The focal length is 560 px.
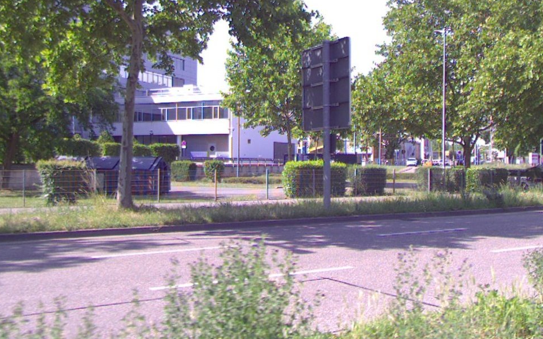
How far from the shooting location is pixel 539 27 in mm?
27048

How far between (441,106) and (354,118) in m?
5.43

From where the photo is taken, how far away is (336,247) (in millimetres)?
9583

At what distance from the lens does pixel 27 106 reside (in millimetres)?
25206

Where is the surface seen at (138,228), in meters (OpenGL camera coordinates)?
(-2.99, -1.28, -12.57)

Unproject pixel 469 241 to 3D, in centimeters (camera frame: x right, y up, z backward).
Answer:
(365, -127, -1031)

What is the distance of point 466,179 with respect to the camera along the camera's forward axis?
3264 centimetres

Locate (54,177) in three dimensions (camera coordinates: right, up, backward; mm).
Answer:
(-8189, -290, -21028)

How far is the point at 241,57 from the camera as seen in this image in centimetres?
3952

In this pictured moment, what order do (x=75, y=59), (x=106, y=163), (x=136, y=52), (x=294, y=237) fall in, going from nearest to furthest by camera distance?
(x=294, y=237) < (x=136, y=52) < (x=75, y=59) < (x=106, y=163)

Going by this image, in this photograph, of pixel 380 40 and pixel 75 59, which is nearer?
pixel 75 59

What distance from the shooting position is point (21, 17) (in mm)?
15549

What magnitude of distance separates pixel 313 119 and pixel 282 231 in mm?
7007

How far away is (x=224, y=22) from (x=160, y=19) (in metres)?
1.84

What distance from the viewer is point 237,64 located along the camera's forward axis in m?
38.5

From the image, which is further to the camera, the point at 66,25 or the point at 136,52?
the point at 66,25

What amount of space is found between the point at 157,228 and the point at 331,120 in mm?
7032

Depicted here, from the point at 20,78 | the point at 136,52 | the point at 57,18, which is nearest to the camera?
the point at 136,52

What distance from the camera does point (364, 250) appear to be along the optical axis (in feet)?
30.4

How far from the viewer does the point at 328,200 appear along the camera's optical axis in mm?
18355

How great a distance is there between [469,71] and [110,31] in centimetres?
2405

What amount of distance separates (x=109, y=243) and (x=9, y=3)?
7.49 metres
